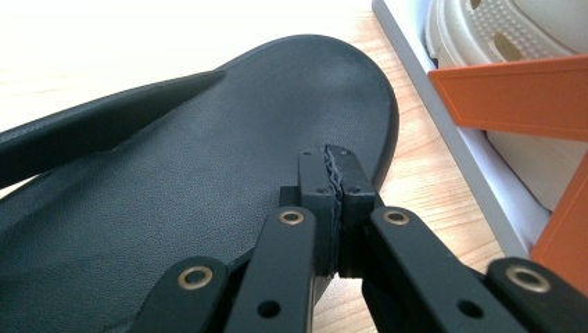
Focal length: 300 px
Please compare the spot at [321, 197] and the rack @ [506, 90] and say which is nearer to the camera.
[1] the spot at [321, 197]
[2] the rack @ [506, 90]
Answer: [1] the spot at [321, 197]
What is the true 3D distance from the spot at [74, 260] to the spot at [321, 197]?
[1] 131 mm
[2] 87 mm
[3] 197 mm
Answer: [2] 87 mm
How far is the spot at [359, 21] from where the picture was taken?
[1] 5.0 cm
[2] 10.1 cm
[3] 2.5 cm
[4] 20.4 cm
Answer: [4] 20.4 cm
